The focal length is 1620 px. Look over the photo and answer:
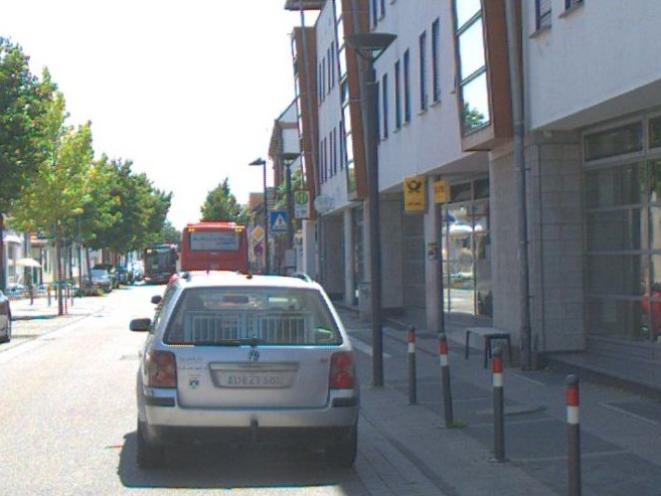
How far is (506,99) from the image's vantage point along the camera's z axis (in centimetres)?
2192

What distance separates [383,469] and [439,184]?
2060 centimetres

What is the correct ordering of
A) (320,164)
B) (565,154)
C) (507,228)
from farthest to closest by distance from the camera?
(320,164)
(507,228)
(565,154)

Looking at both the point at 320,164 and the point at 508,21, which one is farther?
the point at 320,164

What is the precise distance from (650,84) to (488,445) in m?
4.99

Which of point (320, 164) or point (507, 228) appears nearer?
point (507, 228)

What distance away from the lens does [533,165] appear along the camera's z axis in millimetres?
21742

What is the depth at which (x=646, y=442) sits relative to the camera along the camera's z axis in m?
12.9

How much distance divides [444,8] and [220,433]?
731 inches

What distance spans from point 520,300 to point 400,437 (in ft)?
29.2

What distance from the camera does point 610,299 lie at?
21.7 m

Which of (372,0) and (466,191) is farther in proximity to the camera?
(372,0)

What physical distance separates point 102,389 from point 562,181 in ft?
21.6

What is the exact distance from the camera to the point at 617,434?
536 inches

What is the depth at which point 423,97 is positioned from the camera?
107 ft

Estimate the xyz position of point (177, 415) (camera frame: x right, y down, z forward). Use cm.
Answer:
(-109, 114, 1157)

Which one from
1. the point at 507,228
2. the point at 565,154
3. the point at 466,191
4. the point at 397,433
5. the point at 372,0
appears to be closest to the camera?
the point at 397,433

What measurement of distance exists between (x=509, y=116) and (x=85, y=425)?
27.6 feet

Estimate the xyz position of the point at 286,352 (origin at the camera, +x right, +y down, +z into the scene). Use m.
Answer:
(-0.32, 0.72, 11.70)

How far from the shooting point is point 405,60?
35202 mm

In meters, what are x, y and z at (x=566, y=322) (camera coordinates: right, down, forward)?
(3.12, 0.93, 21.72)

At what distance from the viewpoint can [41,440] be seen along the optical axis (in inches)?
571

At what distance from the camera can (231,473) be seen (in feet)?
39.6
